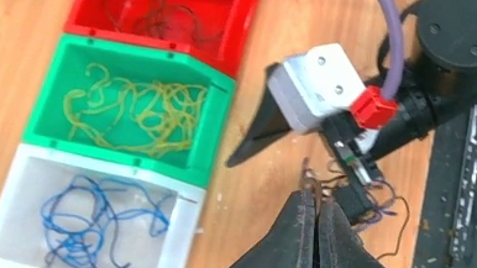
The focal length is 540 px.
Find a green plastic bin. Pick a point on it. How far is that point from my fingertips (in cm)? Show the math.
Where the fingertips would meet: pixel (315, 208), depth ≈ 14.9 cm
Green plastic bin: pixel (143, 64), depth ≈ 55.9 cm
Forward = object depth − fingertip depth = 55.9 − 14.9 = 41.0 cm
Right of the fingertips ≈ -18.2 cm
Down from the fingertips ≈ -9.9 cm
Total distance = √(forward² + right² + down²) = √(41.0² + (-18.2)² + (-9.9)²) = 45.9 cm
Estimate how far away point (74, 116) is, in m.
0.57
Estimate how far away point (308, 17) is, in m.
0.62
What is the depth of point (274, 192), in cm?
57.1
